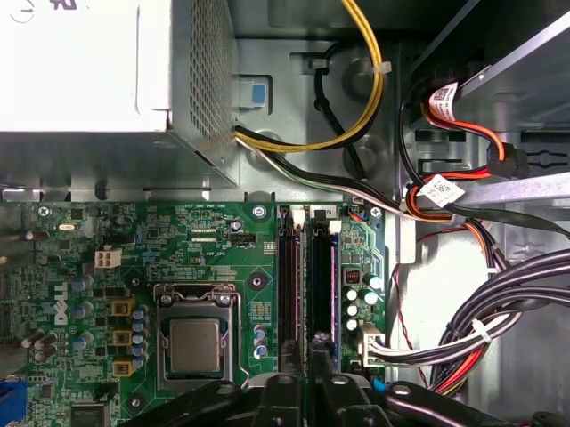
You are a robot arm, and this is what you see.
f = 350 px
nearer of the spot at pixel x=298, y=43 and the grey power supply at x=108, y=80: The grey power supply at x=108, y=80.
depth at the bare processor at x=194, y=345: 21.3 cm.
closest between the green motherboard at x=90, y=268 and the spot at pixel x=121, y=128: The spot at pixel x=121, y=128.
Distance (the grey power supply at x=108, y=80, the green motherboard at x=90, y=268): 16.6 cm.
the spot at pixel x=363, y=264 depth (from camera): 22.2 cm.
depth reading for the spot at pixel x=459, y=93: 16.6 cm.
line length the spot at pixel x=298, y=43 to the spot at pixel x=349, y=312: 17.7 cm.
